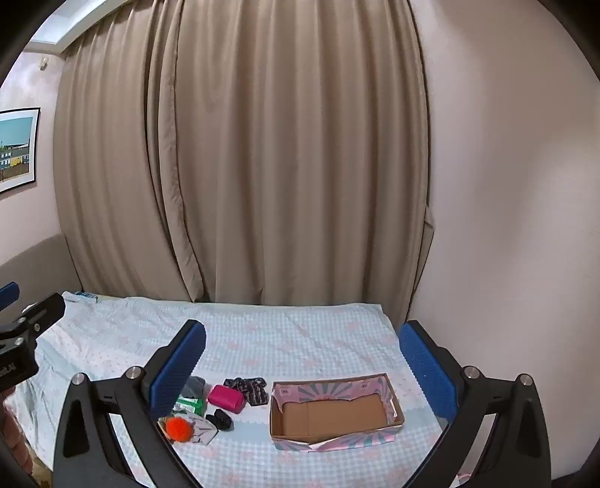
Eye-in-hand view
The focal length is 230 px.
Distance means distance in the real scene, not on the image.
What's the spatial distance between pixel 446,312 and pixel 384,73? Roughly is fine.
It's about 95 cm.
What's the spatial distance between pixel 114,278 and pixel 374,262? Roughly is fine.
It's about 135 cm.
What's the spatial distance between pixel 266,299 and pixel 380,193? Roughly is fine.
It's about 70 cm.
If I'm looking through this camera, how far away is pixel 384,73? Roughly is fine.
It's roughly 63 cm from the lens.
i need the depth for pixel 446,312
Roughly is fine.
The depth is 74 cm.
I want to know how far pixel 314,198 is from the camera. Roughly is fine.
It's about 84 cm away.
